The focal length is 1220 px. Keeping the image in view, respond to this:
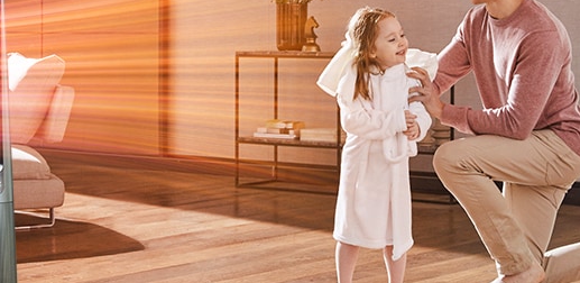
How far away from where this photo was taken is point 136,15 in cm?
813

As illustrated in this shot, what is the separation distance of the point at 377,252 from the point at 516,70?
54.3 inches

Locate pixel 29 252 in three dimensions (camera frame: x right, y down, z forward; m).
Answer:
(-1.04, 0.44, 4.88)

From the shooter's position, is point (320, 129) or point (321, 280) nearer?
point (321, 280)

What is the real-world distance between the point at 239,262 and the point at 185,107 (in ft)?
11.2

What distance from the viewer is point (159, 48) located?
26.4 ft

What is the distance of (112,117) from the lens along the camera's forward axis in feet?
27.5

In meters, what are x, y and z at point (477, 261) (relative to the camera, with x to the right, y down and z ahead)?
(0.72, 0.46, 4.70)

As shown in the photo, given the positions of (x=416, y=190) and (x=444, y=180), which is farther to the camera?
(x=416, y=190)

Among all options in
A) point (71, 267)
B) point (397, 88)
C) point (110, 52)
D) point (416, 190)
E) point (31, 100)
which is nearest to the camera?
point (397, 88)

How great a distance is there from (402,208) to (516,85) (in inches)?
20.2

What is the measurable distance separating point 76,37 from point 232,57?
1.38 meters

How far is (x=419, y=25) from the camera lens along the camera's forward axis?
270 inches

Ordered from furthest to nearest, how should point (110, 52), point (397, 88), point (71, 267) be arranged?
1. point (110, 52)
2. point (71, 267)
3. point (397, 88)

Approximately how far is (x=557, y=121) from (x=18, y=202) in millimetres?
2463

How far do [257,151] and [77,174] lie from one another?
3.81ft

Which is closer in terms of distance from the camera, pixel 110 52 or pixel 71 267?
pixel 71 267

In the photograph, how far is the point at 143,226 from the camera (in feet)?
18.3

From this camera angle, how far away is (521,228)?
379cm

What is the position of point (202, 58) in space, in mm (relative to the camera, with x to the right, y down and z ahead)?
(-567, -534, 7867)

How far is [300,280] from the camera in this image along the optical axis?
14.2ft

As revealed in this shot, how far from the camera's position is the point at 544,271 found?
12.7ft

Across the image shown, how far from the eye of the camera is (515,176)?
381 cm
